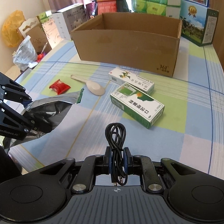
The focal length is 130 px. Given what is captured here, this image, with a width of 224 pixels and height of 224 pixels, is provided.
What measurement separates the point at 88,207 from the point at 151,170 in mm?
45

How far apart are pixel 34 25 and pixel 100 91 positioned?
61.67 inches

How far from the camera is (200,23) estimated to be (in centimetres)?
34.9

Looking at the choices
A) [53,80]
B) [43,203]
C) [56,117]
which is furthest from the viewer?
[53,80]

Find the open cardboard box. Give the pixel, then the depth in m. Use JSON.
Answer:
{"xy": [127, 46], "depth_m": 0.325}

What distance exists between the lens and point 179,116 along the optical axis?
0.272 meters

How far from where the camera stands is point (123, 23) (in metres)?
0.452

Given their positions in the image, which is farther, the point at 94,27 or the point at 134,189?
the point at 94,27

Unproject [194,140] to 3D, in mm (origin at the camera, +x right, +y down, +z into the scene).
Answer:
(179, 60, 233)

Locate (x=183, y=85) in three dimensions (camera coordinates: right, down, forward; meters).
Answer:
(0.202, -0.078, 0.322)

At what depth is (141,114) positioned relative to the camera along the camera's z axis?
25.6cm

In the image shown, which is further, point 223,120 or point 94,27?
point 94,27

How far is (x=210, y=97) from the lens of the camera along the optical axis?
28.8cm

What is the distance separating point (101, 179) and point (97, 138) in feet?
0.291

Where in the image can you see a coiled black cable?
(115, 136)

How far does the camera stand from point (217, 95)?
0.940 ft

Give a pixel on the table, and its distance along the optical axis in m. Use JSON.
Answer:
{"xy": [203, 120], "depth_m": 0.254}

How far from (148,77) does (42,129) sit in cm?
30.4

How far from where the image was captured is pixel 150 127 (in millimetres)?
268

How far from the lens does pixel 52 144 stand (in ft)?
0.911
